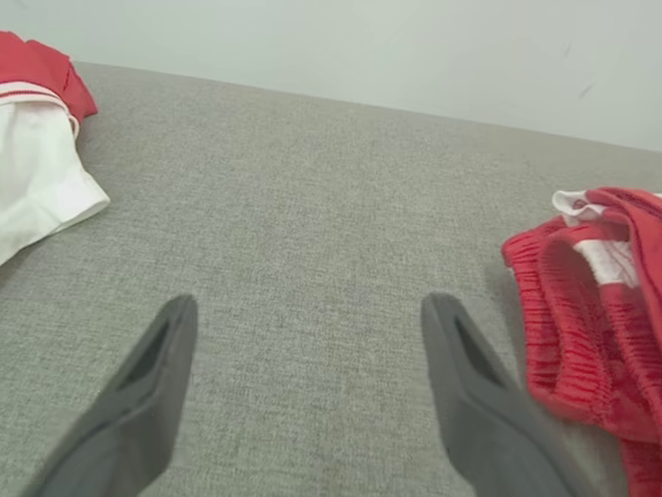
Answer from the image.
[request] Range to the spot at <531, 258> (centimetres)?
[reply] I'd estimate 23.0 centimetres.
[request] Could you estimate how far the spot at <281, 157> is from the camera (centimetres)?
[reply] 33.1 centimetres from the camera.
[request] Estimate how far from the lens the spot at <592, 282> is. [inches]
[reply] Roughly 8.3 inches from the viewpoint.
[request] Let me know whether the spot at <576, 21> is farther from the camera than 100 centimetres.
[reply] no
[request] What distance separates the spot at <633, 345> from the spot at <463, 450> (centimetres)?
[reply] It comes to 12.6 centimetres.
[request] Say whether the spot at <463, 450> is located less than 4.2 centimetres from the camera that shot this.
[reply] no
